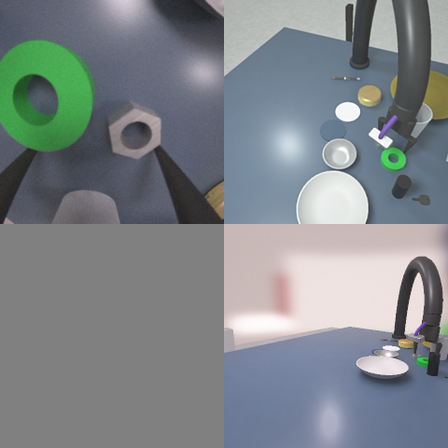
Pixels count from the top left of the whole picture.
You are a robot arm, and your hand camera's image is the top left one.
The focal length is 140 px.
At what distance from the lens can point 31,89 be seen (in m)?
0.090

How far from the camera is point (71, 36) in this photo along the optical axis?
8.0 centimetres

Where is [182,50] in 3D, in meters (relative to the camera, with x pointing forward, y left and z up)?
(0.085, -0.051, 0.044)

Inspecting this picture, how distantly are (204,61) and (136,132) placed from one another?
78 mm

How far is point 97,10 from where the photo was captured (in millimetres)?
75

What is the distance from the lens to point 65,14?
7.4cm

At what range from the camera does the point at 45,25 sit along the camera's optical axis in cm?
7.5

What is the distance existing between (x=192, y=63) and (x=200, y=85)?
0.063ft

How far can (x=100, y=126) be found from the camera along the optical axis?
0.333 feet

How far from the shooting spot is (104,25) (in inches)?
3.09

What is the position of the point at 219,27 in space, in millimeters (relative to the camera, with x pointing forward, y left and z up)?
(78, -91, 69)

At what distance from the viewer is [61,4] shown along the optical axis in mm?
71

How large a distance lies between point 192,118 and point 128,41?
7.7cm

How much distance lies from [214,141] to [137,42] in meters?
0.117

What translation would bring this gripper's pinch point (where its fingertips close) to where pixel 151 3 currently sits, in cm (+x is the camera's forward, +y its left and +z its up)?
(-2.6, -4.0, 9.9)

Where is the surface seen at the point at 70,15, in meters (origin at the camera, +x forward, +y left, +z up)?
(0.075, 0.026, 0.063)

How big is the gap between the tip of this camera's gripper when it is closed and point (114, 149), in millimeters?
17

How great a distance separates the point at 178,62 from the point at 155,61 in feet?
0.060

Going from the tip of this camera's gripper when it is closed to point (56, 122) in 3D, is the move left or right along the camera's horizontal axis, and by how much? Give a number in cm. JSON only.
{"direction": "left", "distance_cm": 2.0}

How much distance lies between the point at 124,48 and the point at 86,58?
2.5cm

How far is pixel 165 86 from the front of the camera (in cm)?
9.4
